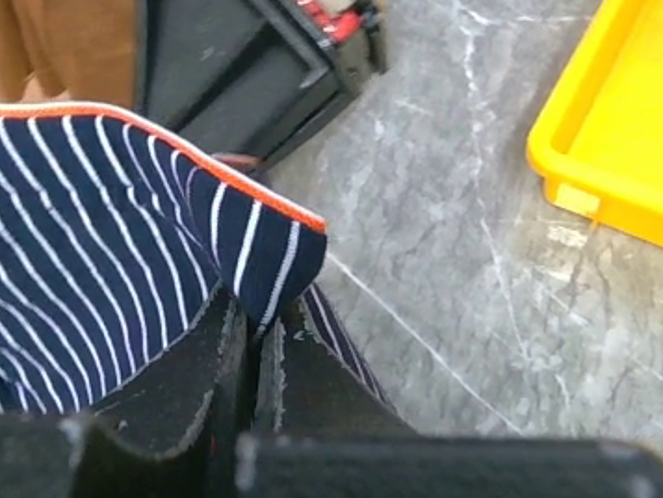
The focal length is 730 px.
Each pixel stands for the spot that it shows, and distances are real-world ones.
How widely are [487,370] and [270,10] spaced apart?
0.283 meters

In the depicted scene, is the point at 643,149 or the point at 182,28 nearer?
the point at 182,28

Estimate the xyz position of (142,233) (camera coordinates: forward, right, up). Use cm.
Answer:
(15.3, -4.0, 0.3)

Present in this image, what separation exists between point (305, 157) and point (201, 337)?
0.404 m

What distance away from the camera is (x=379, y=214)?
475mm

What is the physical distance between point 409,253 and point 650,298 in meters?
0.140

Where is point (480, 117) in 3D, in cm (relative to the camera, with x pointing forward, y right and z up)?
(49.9, 10.1, 9.0)

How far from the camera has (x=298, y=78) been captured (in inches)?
7.88

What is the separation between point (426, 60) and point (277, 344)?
18.02 inches

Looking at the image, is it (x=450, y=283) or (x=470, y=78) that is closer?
(x=450, y=283)

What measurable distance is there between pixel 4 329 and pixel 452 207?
0.342 m

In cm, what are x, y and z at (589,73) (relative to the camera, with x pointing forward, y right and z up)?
(44.3, 15.7, 10.7)

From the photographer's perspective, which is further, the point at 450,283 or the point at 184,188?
the point at 450,283

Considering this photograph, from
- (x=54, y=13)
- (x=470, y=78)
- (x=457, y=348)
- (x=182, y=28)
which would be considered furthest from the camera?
(x=470, y=78)

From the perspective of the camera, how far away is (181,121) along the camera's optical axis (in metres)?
0.210

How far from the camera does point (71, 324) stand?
0.557 ft

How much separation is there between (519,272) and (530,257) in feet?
0.039

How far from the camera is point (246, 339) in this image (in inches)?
4.26

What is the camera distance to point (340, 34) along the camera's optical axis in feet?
0.601

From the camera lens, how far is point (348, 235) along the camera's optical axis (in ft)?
1.546

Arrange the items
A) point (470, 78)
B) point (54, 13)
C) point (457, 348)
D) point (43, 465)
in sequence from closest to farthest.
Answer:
1. point (43, 465)
2. point (54, 13)
3. point (457, 348)
4. point (470, 78)

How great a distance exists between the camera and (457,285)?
1.464ft

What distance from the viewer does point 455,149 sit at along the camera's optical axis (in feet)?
1.608
